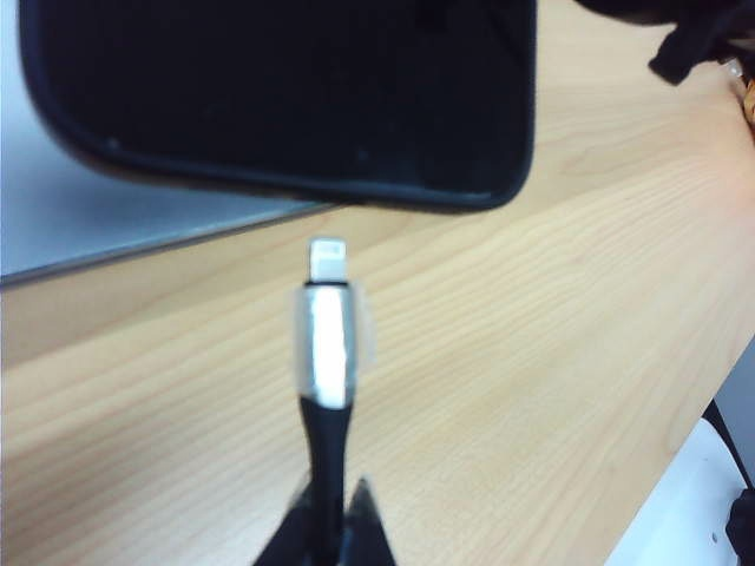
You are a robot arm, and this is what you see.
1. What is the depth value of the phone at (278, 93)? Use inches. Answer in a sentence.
The phone at (278, 93) has a depth from the camera of 2.9in.
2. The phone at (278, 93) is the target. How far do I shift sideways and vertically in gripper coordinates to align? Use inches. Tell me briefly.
It's 0.2in left and 2.6in up in the gripper's frame.
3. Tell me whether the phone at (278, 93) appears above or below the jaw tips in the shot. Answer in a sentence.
In the shot, the phone at (278, 93) is above the jaw tips.
